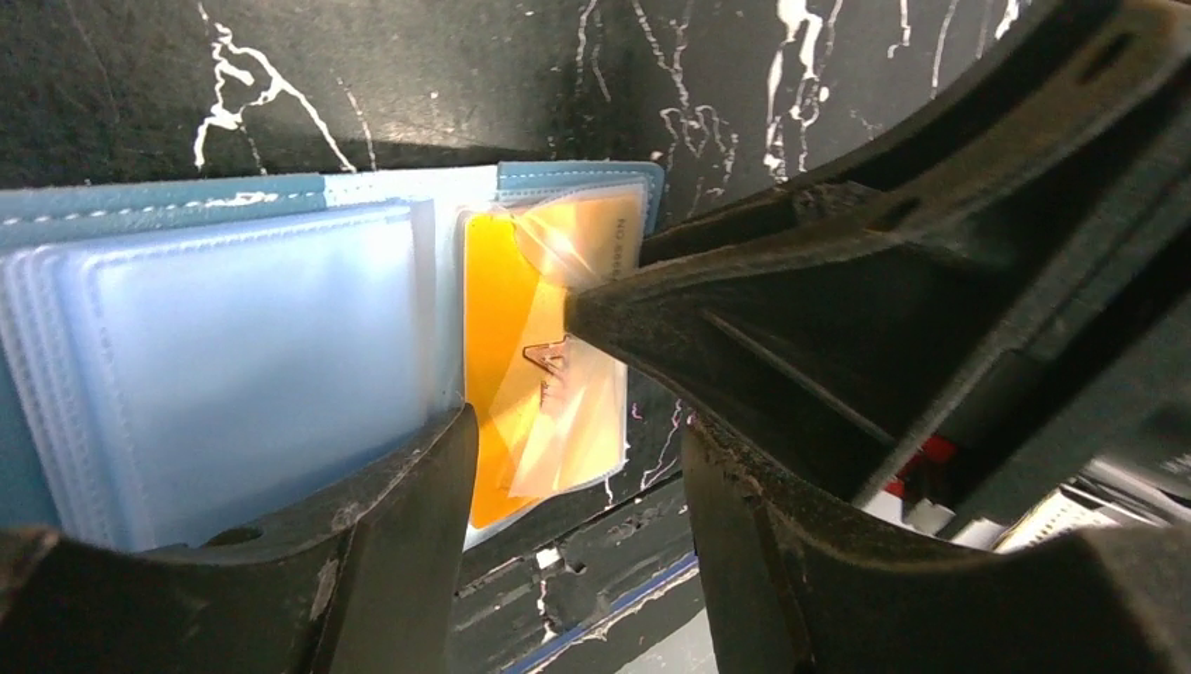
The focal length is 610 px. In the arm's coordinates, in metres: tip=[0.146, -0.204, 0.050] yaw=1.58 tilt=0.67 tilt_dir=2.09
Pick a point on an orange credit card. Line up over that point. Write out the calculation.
Orange credit card: pixel (499, 323)
Where the gripper would land: (530, 373)
Error right in the image ~ -0.008 m
Error up in the image ~ 0.017 m
Image right, in the arm's axes = (cos(yaw), sin(yaw)) = (cos(1.58), sin(1.58)) = (-0.009, 1.000)
Image up, in the arm's axes = (-sin(yaw), cos(yaw)) = (-1.000, -0.009)
Move = error right * image right + error up * image up = -0.008 * (-0.009, 1.000) + 0.017 * (-1.000, -0.009) = (-0.017, -0.008) m
Target = tip + move = (0.146, -0.204) + (-0.017, -0.008) = (0.129, -0.212) m
Distance to move = sqrt((-0.017)**2 + (-0.008)**2) = 0.019 m
Already lined up (within 0.02 m)? 0.019 < 0.02, so yes
